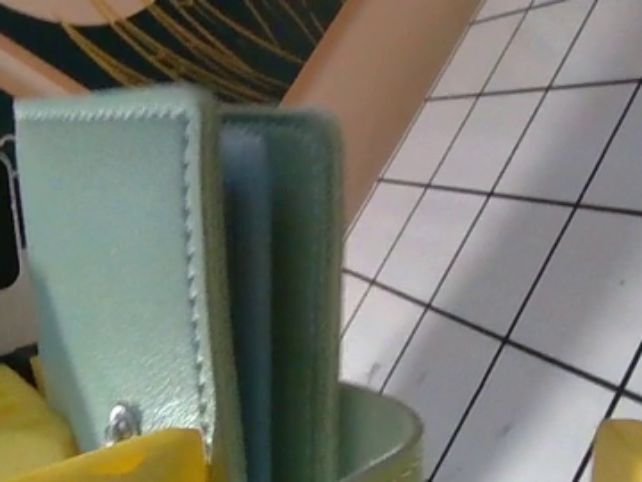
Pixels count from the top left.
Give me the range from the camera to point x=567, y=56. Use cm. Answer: 55 cm
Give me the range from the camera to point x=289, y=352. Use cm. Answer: 10 cm
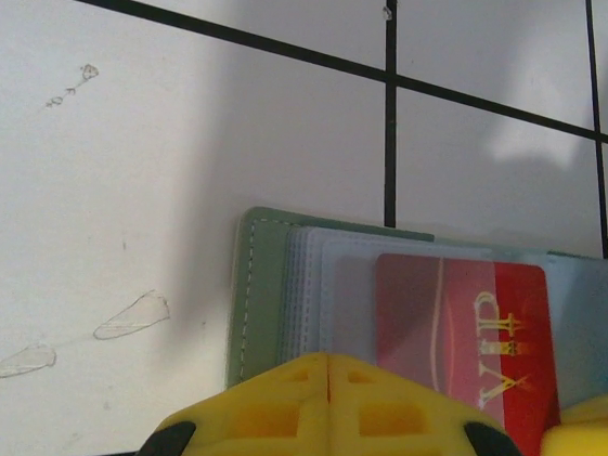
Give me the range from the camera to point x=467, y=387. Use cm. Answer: 11 cm
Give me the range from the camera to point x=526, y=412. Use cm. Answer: 11 cm
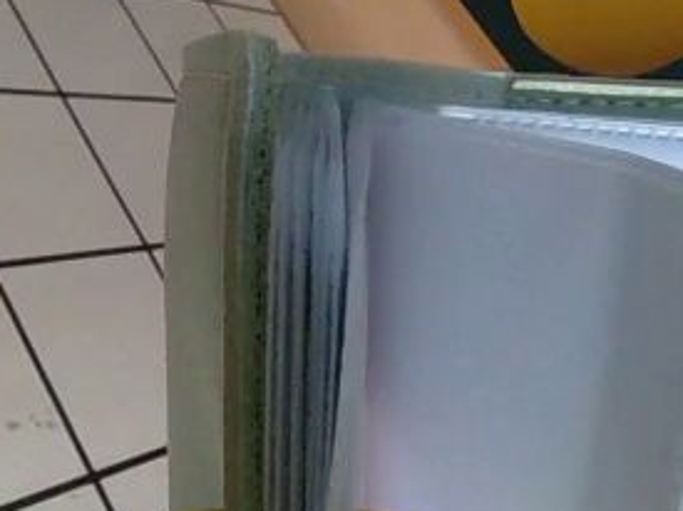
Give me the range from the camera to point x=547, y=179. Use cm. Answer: 12 cm
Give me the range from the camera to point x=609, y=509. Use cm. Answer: 13 cm
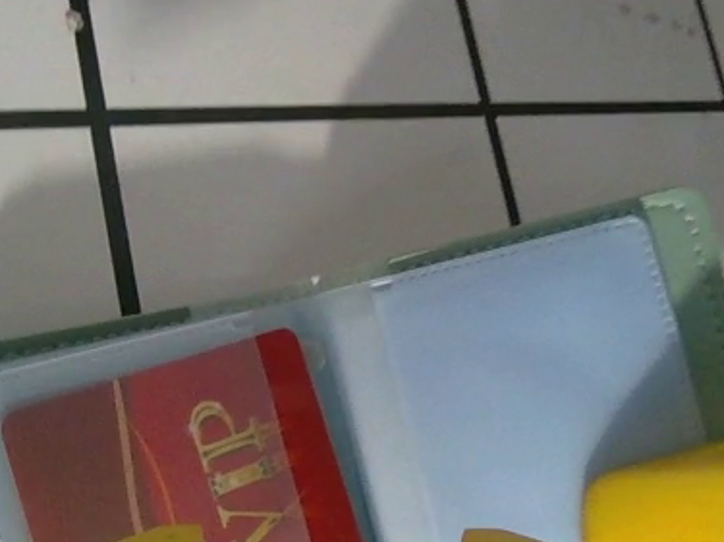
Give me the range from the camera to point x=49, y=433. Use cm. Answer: 12 cm
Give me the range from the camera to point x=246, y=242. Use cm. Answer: 16 cm
